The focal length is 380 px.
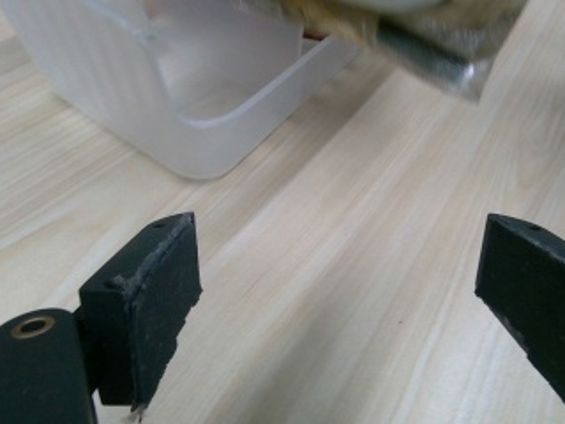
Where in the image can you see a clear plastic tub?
[196,98]

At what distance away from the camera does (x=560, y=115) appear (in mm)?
285

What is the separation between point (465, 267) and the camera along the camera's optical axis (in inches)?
7.80

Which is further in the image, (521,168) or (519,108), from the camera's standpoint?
(519,108)

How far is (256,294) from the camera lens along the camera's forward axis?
17.9 centimetres

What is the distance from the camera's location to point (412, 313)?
18.1 cm

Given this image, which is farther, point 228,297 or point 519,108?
point 519,108

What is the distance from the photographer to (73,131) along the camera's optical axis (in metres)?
0.222

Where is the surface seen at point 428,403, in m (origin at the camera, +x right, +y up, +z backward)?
(0.062, -0.082, -0.159)

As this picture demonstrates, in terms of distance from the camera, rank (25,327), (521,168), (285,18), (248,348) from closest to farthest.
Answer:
(25,327), (248,348), (285,18), (521,168)

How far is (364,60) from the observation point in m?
0.295

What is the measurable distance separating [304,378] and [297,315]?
2.8 centimetres

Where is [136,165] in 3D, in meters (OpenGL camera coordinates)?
(-0.079, 0.026, -0.214)

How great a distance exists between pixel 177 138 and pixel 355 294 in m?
0.110

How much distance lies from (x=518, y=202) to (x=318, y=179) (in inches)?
4.96

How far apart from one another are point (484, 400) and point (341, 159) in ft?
0.474

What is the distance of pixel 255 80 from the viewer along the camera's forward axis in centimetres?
24.0

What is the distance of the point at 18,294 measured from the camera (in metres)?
0.169
